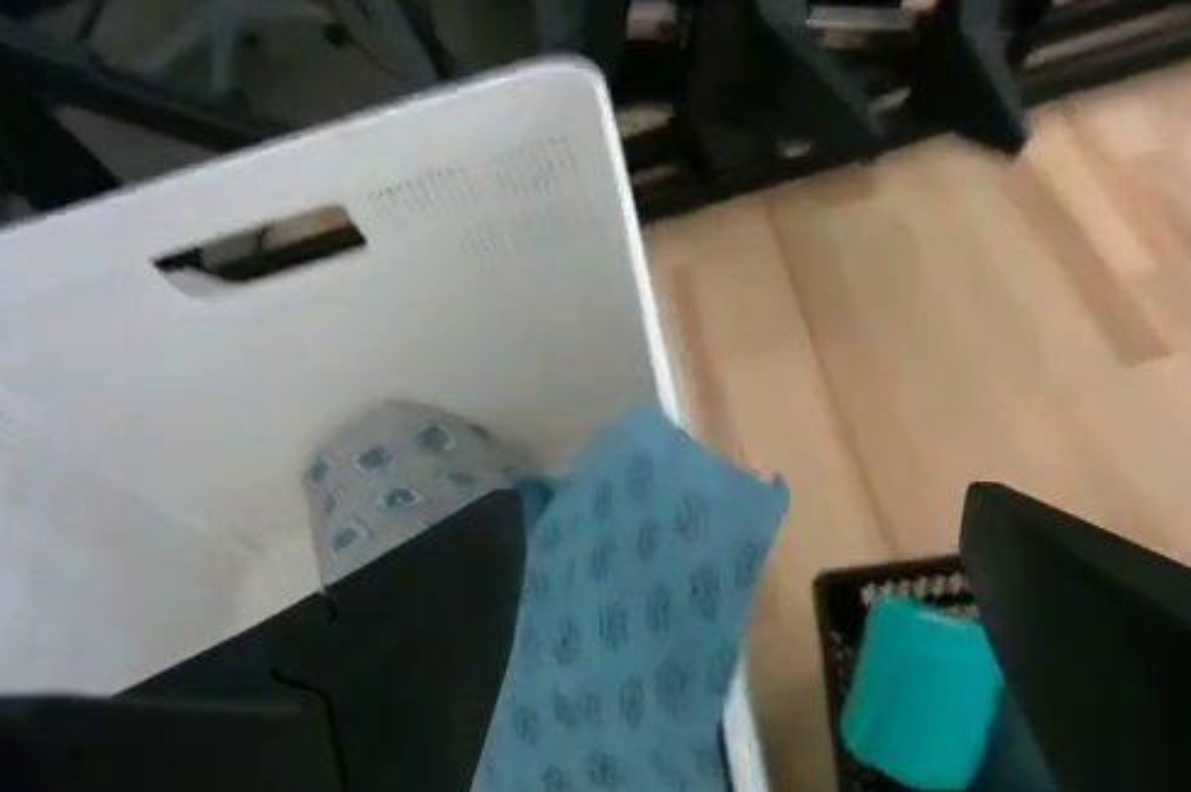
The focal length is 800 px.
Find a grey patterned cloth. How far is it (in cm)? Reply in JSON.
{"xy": [412, 460], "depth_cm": 36.4}
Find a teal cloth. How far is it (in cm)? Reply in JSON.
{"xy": [923, 697], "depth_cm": 25.7}
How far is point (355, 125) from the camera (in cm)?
27.0
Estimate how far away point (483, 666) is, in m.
0.089
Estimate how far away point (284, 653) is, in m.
0.064
